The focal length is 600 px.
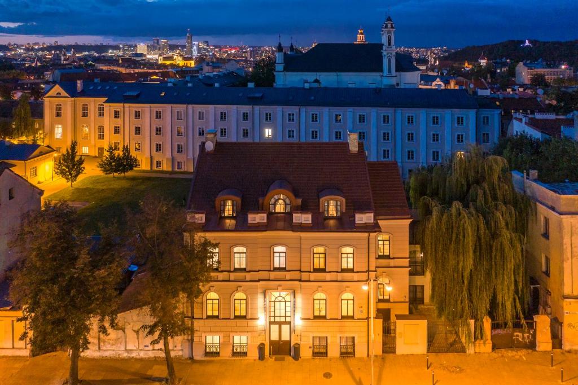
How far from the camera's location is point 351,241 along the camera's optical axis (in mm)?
35125

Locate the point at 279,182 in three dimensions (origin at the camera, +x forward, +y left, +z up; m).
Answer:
(36.94, 0.58, 0.61)

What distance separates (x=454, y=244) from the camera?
119ft

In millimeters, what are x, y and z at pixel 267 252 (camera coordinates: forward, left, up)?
(35156, 1249, -3548)

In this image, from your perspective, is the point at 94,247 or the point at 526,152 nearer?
the point at 94,247

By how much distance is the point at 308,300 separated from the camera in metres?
35.2

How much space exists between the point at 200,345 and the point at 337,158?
574 inches

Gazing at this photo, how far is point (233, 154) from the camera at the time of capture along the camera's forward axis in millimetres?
39375

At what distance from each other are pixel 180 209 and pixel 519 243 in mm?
20527

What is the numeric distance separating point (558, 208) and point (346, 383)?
54.9 feet

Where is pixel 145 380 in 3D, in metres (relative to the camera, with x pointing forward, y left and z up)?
(32.41, 7.81, -10.21)

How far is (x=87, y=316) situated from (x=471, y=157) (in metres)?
26.7

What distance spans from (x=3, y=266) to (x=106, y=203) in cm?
2447

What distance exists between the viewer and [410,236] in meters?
40.8

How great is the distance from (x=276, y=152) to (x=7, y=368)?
20.4m

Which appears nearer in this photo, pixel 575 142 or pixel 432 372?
pixel 432 372

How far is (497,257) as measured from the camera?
36188mm

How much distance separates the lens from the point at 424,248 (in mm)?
37594

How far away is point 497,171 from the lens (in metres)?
39.5

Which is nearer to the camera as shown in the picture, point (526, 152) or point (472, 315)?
point (472, 315)

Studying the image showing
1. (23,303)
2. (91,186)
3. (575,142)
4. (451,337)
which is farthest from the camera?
(91,186)

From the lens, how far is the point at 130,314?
34.4 meters

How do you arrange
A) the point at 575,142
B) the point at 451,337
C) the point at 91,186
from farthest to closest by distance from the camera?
the point at 91,186
the point at 575,142
the point at 451,337
